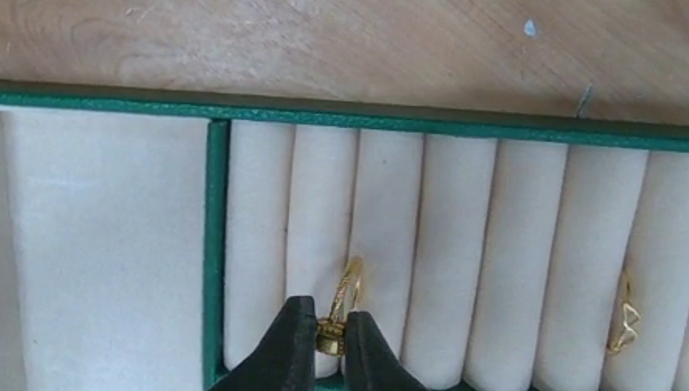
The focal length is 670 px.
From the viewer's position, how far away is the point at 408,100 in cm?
16.8

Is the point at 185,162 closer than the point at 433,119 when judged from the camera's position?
No

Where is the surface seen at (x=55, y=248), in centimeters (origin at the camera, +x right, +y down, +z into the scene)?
(-7.9, 1.5, 18.1)

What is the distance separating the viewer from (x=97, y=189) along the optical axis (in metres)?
0.18

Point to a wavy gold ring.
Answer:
(624, 324)

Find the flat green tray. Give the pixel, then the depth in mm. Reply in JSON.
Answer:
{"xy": [81, 95], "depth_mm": 154}

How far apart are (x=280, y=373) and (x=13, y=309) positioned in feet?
0.38

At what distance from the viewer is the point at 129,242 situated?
17.9 centimetres

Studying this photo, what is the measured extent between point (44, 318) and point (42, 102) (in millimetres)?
67

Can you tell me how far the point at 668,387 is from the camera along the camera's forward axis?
0.16 m

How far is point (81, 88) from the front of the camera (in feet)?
0.56

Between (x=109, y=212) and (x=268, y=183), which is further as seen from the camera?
(x=109, y=212)

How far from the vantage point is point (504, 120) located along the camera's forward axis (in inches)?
6.07

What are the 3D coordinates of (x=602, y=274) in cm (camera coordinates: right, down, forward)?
(5.9, 1.8, 15.4)

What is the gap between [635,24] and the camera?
16.0 cm

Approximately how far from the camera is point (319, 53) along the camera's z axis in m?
0.17

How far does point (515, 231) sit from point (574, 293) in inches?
0.81

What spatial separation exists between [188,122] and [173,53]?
0.02 metres
